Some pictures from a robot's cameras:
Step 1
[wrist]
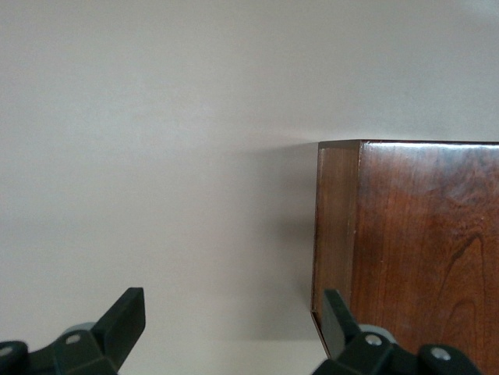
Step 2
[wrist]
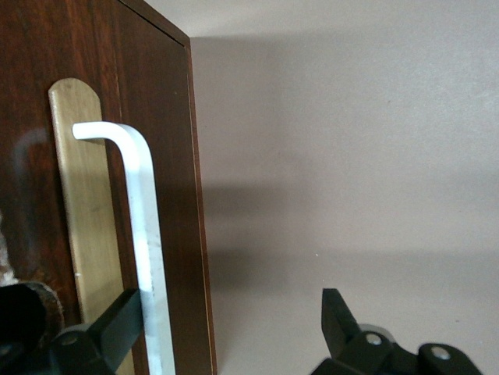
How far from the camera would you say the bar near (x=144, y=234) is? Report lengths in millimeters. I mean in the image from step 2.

136 mm

